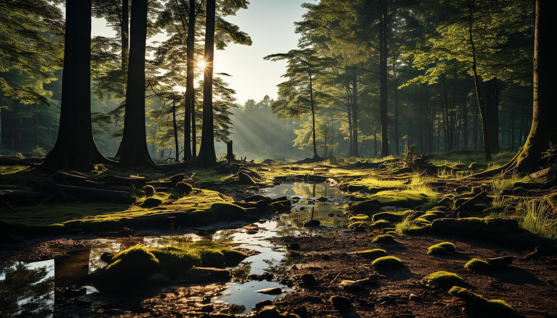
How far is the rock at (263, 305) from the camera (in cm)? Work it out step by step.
Edge pixels: (254, 307), (272, 301)
True span ≈ 19.2 cm
Apparent span = √((272 - 254)² + (307 - 301)²) = 19 px
Focal length ≈ 300 px
Depth = focal length × true span / apparent span = 300 × 19.2 / 19 = 303.2 cm
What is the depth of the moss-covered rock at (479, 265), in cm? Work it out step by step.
Edge pixels: (464, 266), (491, 266)
True span ≈ 38.1 cm
Apparent span = 491 - 464 = 27 px
Depth = focal length × true span / apparent span = 300 × 38.1 / 27 = 423.3 cm
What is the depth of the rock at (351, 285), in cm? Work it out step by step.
Edge pixels: (339, 284), (363, 287)
True span ≈ 29.4 cm
Apparent span = √((363 - 339)² + (287 - 284)²) = 24 px
Depth = focal length × true span / apparent span = 300 × 29.4 / 24 = 367.5 cm
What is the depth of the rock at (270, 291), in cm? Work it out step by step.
Edge pixels: (256, 291), (282, 290)
True span ≈ 31.4 cm
Apparent span = √((282 - 256)² + (291 - 290)²) = 26 px
Depth = focal length × true span / apparent span = 300 × 31.4 / 26 = 362.3 cm
